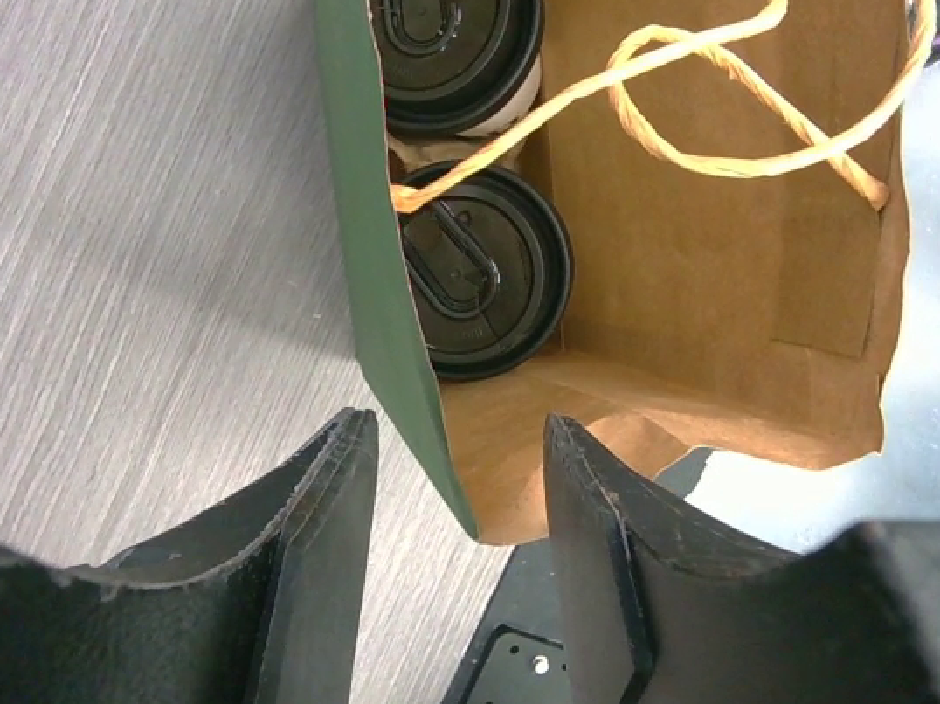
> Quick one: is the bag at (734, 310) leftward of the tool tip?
No.
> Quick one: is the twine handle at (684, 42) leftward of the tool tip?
No.
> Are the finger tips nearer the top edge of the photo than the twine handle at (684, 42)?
No.
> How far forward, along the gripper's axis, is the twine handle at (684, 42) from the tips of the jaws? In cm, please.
4.1
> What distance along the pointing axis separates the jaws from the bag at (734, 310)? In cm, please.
7.5
